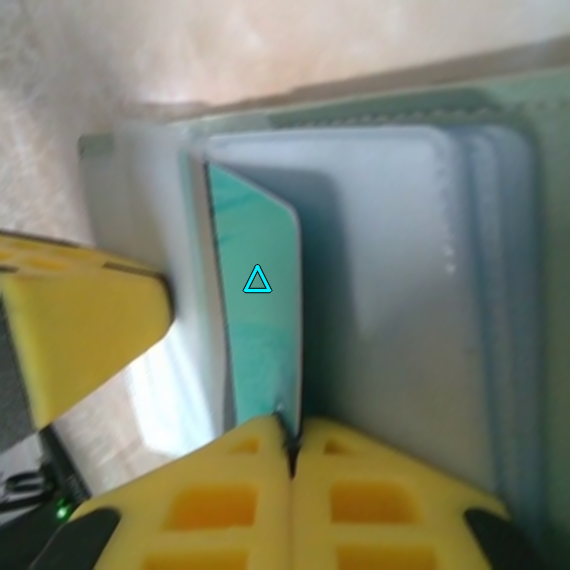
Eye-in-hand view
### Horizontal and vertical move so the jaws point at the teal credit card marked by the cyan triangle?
0.7 centimeters left and 2.4 centimeters up.

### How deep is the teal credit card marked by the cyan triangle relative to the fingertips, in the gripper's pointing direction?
1.7 centimeters ahead.

